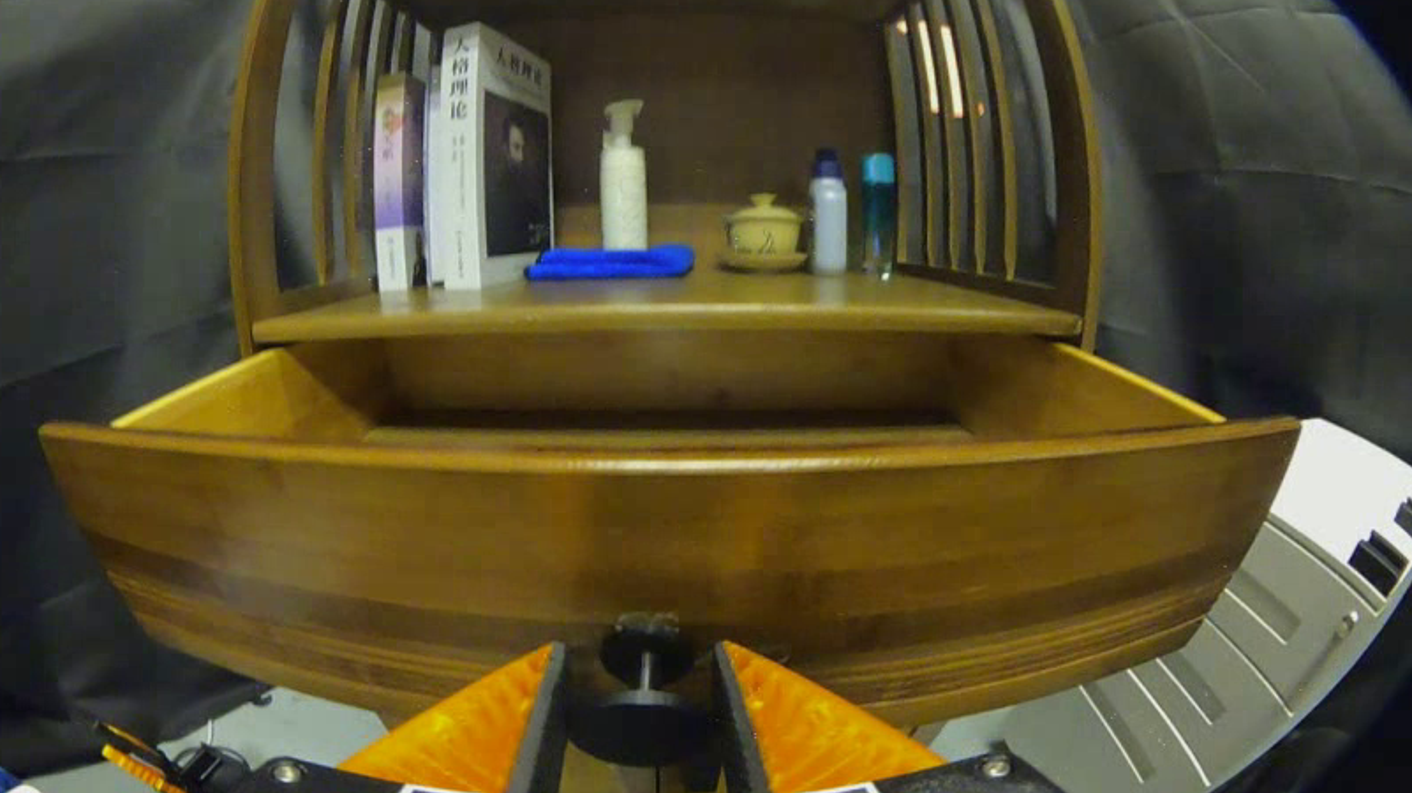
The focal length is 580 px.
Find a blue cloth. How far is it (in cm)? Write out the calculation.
Pixel: (572, 265)
Edge pixels: (531, 264), (693, 259)
Size in pixels = √((693 - 531)² + (264 - 259)²) = 162 px
Real size ≈ 14.6 cm
Distance from the camera = focal length · real size / size in pixels = 580 · 14.6 / 162 = 52.3 cm
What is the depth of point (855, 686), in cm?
15.3
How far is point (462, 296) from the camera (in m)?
0.400
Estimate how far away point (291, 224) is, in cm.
77.2
